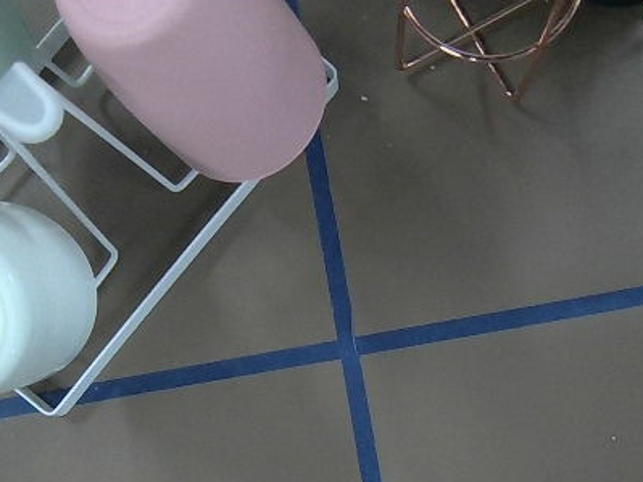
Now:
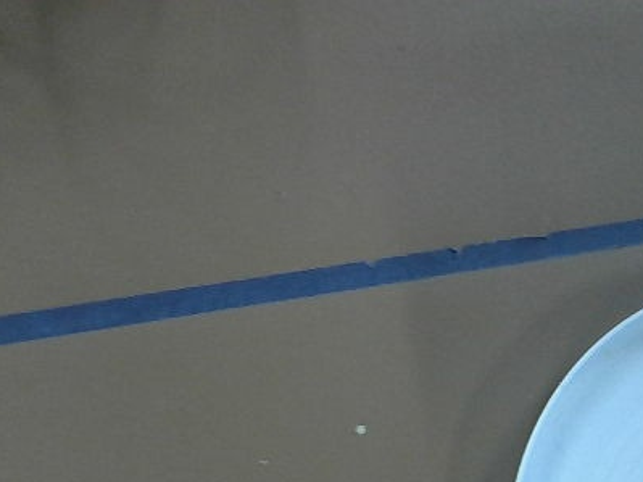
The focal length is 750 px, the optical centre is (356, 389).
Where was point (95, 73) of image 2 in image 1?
[605, 138]
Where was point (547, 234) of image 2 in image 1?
out of view
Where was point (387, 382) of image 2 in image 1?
out of view
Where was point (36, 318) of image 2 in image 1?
[572, 303]
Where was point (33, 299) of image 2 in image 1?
[569, 291]
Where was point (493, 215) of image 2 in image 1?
out of view
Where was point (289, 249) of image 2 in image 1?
out of view
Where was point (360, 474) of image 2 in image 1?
out of view
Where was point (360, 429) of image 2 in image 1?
out of view
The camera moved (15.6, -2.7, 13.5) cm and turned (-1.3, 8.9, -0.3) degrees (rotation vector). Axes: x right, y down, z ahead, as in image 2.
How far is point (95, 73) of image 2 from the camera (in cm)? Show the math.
In image 1: (605, 138)
Lens distortion: small
Without the rotation = (605, 138) rotated by (1.3, -8.9, 0.3) degrees = (484, 130)
Parallax in x = 484 - 95 = 389 px
Pixels from centre = 484 - 356 = 128 px
Depth = (focal length · move right - pixels from centre · move ahead) / parallax = (750 · 15.6 - 128 · 13.5) / 389 = (11700 - 1728) / 389 = 9972 / 389 = 25.6 cm
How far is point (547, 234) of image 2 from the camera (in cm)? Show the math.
In image 1: out of view, so can't triangulate
Depth ≈ 28.0 cm
